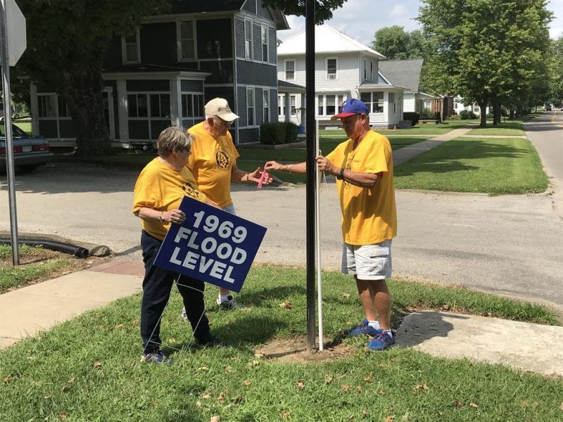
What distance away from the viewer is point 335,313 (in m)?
5.20

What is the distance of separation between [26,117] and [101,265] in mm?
72021

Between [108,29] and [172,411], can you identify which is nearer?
[172,411]

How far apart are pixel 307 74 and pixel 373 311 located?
6.50 ft

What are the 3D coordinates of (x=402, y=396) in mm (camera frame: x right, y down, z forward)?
(771, 1184, 3621)

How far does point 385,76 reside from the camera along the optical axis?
2509 inches

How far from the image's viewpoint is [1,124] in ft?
63.3

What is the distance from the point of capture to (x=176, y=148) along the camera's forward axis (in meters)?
3.90

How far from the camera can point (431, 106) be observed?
2876 inches

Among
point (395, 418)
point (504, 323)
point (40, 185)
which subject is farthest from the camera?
point (40, 185)

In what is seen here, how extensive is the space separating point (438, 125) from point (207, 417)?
5531cm

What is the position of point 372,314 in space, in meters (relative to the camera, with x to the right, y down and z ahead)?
(0.75, 0.85, 4.65)

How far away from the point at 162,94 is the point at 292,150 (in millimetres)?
6381

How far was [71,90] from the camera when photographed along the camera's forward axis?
65.3ft

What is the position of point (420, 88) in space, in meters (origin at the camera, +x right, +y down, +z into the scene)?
(15.81, -13.97, 64.50)

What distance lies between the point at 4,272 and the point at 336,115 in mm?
4433

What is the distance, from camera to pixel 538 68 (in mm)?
47312

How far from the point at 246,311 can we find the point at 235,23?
22703 millimetres

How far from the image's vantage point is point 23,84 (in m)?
30.6

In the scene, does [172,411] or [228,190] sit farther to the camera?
[228,190]

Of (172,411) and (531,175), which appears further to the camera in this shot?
(531,175)

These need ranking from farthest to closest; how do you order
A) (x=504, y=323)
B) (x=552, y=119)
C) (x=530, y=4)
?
1. (x=552, y=119)
2. (x=530, y=4)
3. (x=504, y=323)

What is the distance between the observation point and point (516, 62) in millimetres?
44719
